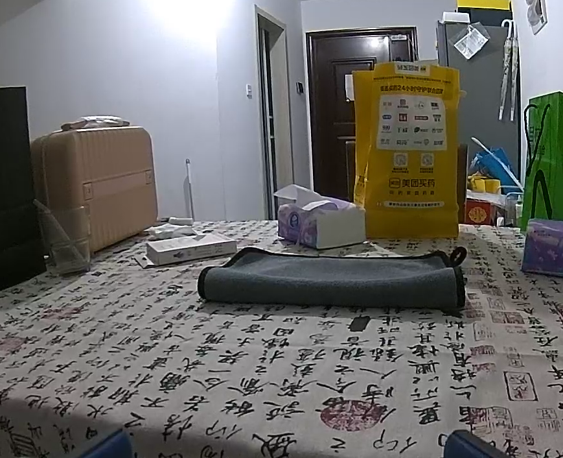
Input: Of the two, pixel (560, 455) and pixel (132, 86), which is closest to the camera?
Output: Of the two, pixel (560, 455) and pixel (132, 86), the one nearest the camera is pixel (560, 455).
Input: Is it pixel (137, 101) or pixel (440, 3) that's closer to the camera?
Output: Measured from the camera, the closer of pixel (137, 101) and pixel (440, 3) is pixel (137, 101).
Input: how far is pixel (516, 58) from pixel (440, 3) in real life
Output: The direct distance between pixel (440, 3) and pixel (516, 58) works out to 1.92 m.
Input: How far is pixel (132, 86) from pixel (514, 0)?
Output: The distance separating pixel (132, 86) and pixel (514, 0) is roughly 2.73 m.
Input: camera to pixel (190, 102) distance pls
Output: The depth of pixel (190, 102) is 3.21 m.
